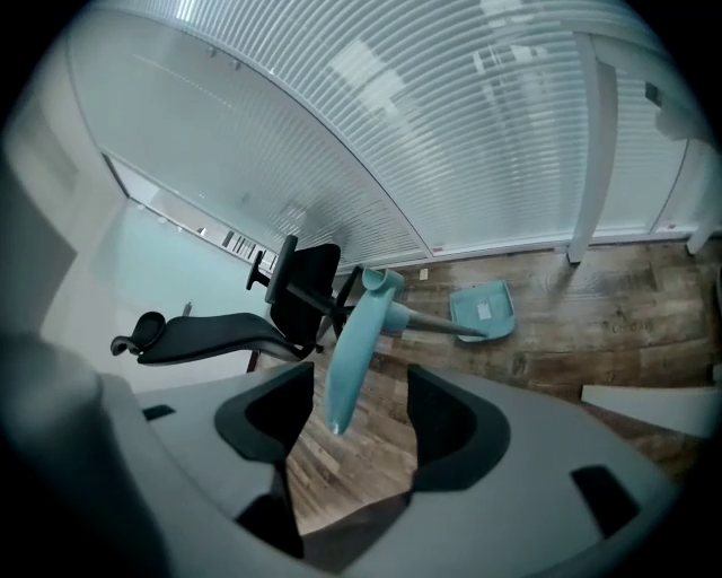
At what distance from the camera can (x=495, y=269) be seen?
0.62m

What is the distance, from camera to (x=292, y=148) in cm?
47.0

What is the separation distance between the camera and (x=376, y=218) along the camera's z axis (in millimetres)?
723

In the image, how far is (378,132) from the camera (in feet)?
1.25

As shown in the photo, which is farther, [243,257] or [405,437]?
[243,257]

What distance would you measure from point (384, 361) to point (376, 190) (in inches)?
29.43

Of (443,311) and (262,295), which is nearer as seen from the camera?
(443,311)

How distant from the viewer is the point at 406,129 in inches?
13.95

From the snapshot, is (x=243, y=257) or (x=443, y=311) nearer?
(x=443, y=311)

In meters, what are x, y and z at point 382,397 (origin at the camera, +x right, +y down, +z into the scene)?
(0.100, 0.532, 0.695)

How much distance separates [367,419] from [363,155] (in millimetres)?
1070

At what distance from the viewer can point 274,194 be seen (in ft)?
2.29

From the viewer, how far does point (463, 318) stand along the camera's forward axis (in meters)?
0.63

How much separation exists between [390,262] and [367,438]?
94.1cm

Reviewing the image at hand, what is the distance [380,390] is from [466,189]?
88.5 centimetres

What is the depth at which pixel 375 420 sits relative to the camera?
0.66m

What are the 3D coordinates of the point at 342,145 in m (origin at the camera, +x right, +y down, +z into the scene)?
(-0.057, -0.416, 0.434)
